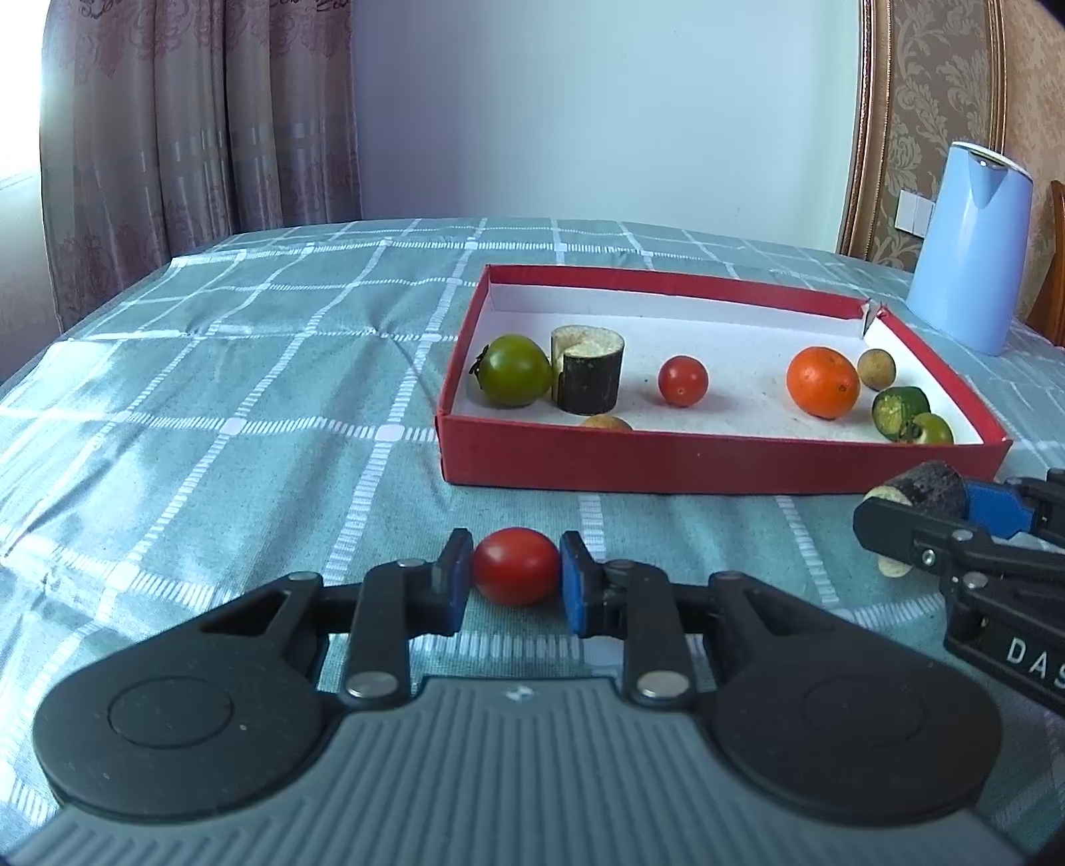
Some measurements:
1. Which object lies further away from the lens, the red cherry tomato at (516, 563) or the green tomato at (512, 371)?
The green tomato
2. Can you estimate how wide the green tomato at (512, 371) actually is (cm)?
Approximately 3.5 cm
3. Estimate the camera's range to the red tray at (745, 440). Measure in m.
Approximately 0.177 m
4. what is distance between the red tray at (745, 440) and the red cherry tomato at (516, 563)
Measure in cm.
Approximately 10.1 cm
